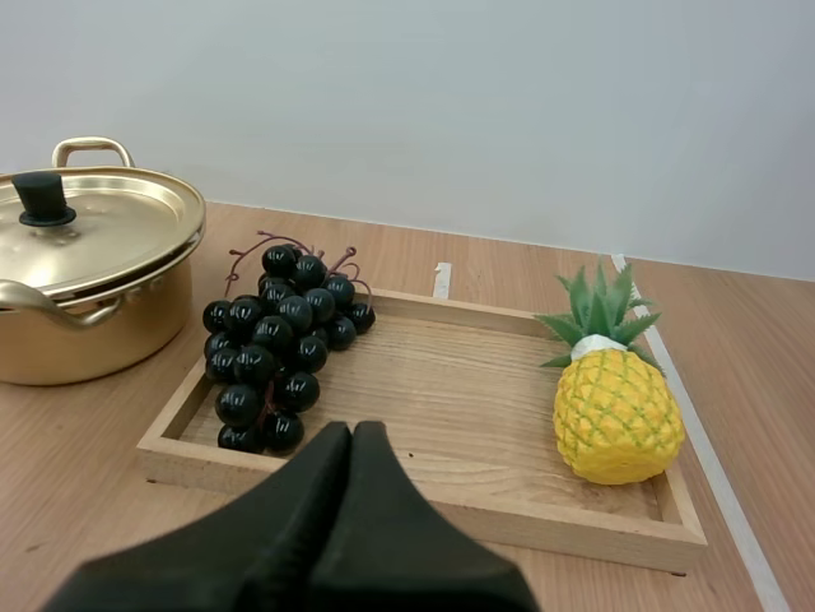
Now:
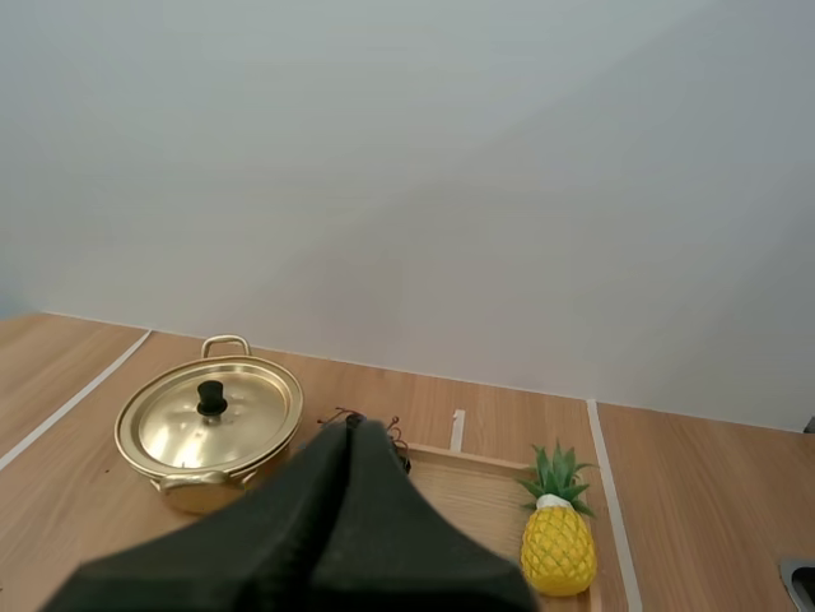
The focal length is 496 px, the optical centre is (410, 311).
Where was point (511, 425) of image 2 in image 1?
[515, 279]
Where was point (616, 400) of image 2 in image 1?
[649, 256]
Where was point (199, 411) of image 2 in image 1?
[22, 221]
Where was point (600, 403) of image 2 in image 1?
[629, 258]
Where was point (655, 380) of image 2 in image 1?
[705, 222]
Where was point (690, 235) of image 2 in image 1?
out of view
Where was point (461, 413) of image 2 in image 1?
[446, 266]
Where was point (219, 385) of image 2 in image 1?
[55, 177]
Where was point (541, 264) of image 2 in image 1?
[564, 35]
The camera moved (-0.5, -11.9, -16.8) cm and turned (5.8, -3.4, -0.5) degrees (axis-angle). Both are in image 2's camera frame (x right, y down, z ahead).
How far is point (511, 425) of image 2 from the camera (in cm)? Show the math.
Match in image 1: (515, 279)
Lens distortion: small
Corrected for the turn = (515, 279) rotated by (-5.8, 3.4, 0.5) degrees = (546, 330)
Shift in y = 330 - 425 = -95 px
Pixels from centre = 330 - 311 = 19 px
Depth = (focal length × move down - pixels from centre × move ahead) / shift = (496 × (-11.9) - 19 × (-16.8)) / (-95) = (-5902.4 - (-319.2)) / (-95) = -5583.2 / (-95) = 58.8 cm
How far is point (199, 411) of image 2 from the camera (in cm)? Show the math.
Match in image 1: (22, 221)
Lens distortion: small
Corrected for the turn = (22, 221) rotated by (-5.8, 3.4, 0.5) degrees = (72, 272)
Shift in y = 272 - 411 = -139 px
Pixels from centre = 272 - 311 = -39 px
Depth = (focal length × move down - pixels from centre × move ahead) / shift = (496 × (-11.9) - (-39) × (-16.8)) / (-139) = (-5902.4 - 655.2) / (-139) = -6557.6 / (-139) = 47.2 cm
